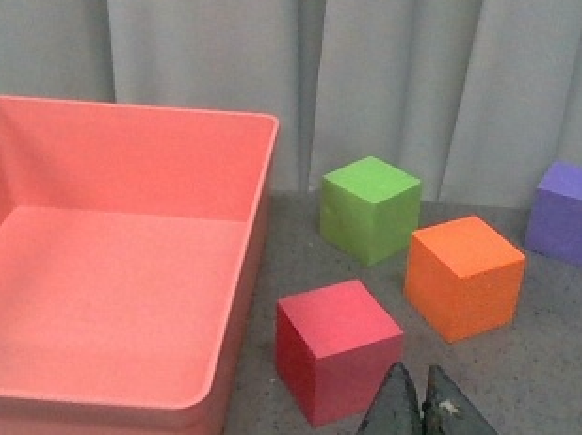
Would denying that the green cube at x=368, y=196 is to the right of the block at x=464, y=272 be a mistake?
no

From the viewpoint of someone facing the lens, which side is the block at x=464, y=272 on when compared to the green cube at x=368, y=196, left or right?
left

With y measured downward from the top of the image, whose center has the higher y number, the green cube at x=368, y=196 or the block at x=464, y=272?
the block

